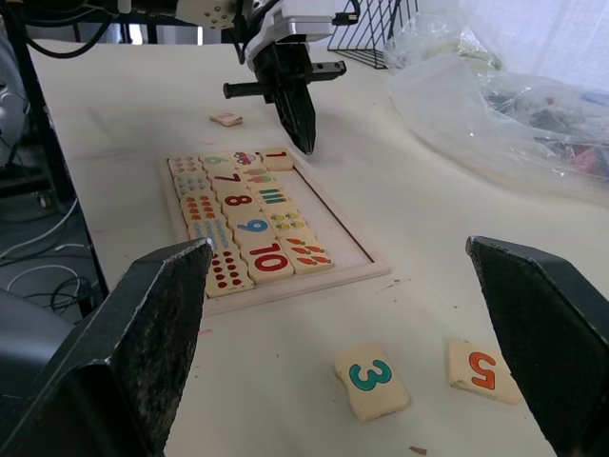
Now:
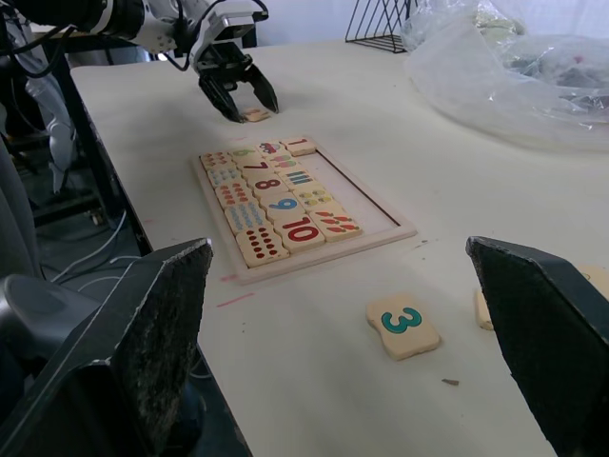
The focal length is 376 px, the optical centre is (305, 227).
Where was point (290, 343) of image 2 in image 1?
[249, 394]
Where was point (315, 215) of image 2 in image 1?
[286, 242]
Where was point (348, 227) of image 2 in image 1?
[320, 259]
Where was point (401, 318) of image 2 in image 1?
[370, 372]
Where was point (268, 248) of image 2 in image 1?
[232, 277]
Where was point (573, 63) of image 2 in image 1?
[545, 104]
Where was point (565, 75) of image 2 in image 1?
[538, 116]
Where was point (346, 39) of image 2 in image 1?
[328, 48]
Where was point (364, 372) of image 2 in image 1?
[328, 435]
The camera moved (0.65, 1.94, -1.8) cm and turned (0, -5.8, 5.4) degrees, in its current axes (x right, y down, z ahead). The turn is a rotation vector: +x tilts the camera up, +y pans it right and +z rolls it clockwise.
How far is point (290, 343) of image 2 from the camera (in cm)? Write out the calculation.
In image 1: (249, 394)
Lens distortion: small
Without the rotation = (249, 394) rotated by (0, 5.8, -5.4) degrees = (303, 395)
Shift in y = 395 − 343 = 52 px
Pixels from centre = 395 − 227 = 168 px
Depth = (focal length × move down − pixels from centre × move ahead) ÷ shift = (376 × 1.94 − 168 × (-1.8)) ÷ 52 = (729.44 − (-302.4)) ÷ 52 = 1031.84 ÷ 52 = 19.8 cm
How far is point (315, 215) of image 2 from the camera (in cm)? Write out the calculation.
In image 1: (286, 242)
Lens distortion: small
Without the rotation = (286, 242) rotated by (0, 5.8, -5.4) degrees = (326, 242)
Shift in y = 242 − 215 = 27 px
Pixels from centre = 242 − 227 = 15 px
Depth = (focal length × move down − pixels from centre × move ahead) ÷ shift = (376 × 1.94 − 15 × (-1.8)) ÷ 27 = (729.44 − (-27)) ÷ 27 = 756.44 ÷ 27 = 28.0 cm
